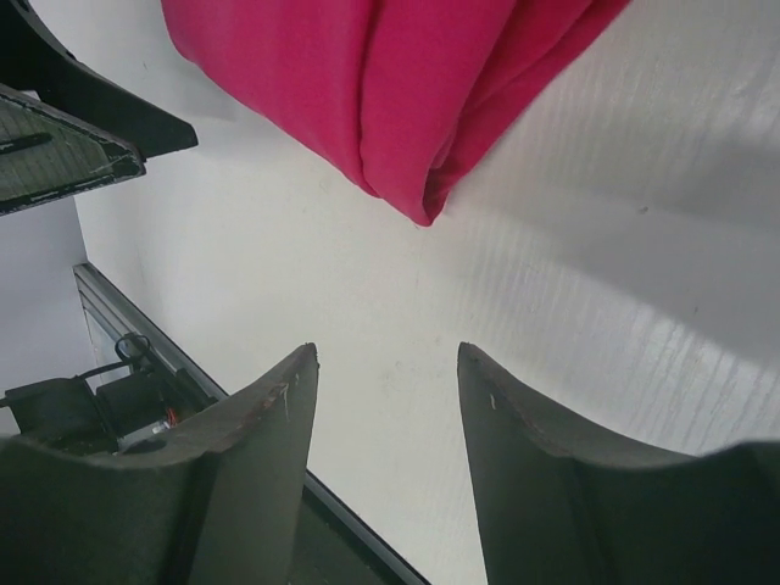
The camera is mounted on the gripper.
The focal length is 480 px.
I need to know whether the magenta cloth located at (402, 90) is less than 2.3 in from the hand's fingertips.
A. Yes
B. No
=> B. No
